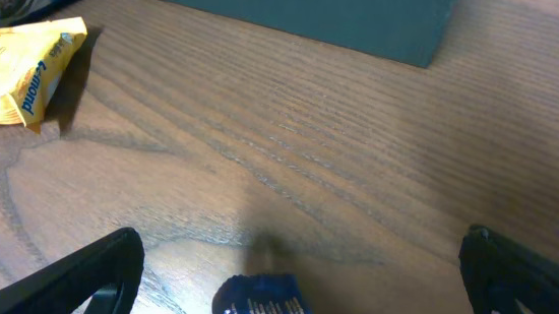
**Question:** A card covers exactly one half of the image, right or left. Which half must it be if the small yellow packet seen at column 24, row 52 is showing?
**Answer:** right

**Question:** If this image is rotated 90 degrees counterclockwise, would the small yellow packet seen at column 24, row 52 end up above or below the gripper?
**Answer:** below

